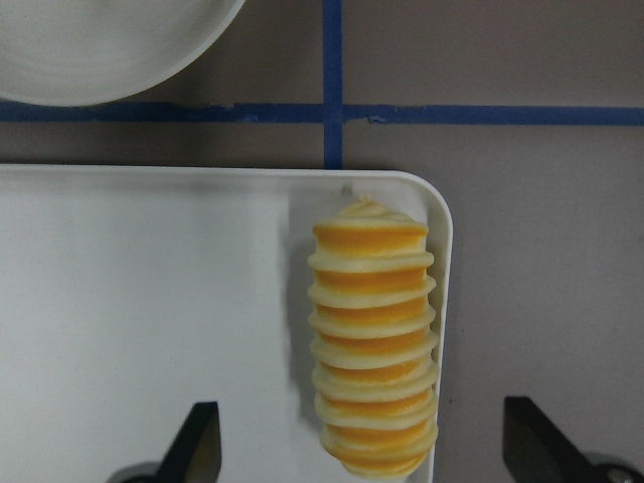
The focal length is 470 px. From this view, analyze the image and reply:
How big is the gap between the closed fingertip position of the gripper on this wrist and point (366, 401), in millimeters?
74

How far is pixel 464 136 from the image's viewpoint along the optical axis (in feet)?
0.815

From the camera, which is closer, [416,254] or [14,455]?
[416,254]

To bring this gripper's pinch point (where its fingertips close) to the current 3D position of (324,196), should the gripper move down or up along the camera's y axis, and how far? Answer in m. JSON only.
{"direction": "up", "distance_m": 0.082}

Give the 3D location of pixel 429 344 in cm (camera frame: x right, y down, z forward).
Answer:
(5.1, 5.4, 23.6)

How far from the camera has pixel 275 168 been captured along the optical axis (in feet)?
0.809

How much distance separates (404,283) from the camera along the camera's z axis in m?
0.223

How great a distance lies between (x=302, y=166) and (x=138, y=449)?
19.2 centimetres

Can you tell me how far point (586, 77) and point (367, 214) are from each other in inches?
5.48

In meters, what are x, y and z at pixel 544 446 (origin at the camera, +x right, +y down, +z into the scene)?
(0.055, 0.053, 0.117)

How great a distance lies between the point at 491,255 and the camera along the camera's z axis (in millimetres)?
263

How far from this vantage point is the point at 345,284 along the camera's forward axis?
0.222 meters

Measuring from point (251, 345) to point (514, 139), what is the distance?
18.5cm

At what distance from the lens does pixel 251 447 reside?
0.911 ft

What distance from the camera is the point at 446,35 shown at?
0.778ft

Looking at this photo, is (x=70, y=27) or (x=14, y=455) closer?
(x=70, y=27)

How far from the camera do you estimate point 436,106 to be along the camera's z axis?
0.244m

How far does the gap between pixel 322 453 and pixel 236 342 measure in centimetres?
8.8

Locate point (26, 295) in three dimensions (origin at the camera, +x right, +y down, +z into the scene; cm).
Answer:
(-16.4, 3.1, 25.1)

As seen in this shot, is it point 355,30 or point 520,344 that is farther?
point 520,344

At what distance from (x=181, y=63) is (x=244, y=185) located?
0.067m

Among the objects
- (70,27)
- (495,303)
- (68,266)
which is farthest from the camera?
(495,303)

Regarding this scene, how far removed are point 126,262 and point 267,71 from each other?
125 millimetres

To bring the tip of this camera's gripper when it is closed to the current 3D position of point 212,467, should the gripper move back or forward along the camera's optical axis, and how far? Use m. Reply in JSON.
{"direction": "back", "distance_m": 0.024}

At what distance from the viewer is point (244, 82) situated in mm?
236

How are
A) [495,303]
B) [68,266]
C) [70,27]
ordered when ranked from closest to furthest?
[70,27], [68,266], [495,303]

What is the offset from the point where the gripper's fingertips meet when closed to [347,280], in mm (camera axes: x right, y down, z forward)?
(-2, -40, 61)
